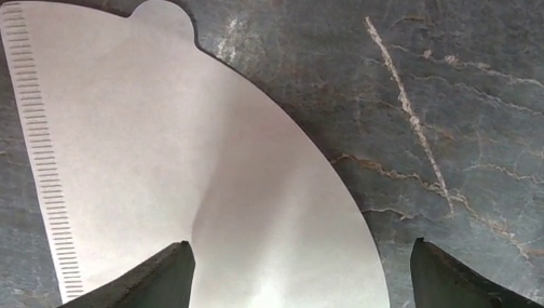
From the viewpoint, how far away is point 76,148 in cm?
15.5

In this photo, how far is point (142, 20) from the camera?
0.464ft

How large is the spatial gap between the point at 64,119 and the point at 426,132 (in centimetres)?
11.4

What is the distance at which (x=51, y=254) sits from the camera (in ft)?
0.551

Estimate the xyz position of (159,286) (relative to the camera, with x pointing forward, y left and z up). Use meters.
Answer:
(0.114, 0.028, -0.032)

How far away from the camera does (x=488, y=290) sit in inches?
3.76

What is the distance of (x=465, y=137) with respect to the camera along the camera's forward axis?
0.141 m

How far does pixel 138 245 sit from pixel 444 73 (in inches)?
4.53

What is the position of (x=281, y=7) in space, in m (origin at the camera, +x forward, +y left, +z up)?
(0.137, -0.003, 0.041)

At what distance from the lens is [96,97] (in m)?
0.150

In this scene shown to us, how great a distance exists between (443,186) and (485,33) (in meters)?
0.048

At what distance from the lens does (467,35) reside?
13.4cm

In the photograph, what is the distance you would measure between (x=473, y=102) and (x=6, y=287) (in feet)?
0.572

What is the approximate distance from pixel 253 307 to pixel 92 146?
0.254 feet

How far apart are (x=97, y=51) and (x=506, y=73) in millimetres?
122

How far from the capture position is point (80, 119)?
0.500ft

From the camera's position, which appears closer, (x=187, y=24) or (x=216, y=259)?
(x=187, y=24)

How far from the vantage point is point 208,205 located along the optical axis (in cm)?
15.6

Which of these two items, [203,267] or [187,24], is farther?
[203,267]

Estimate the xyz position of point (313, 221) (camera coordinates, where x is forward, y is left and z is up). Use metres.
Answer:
(0.154, -0.014, -0.023)
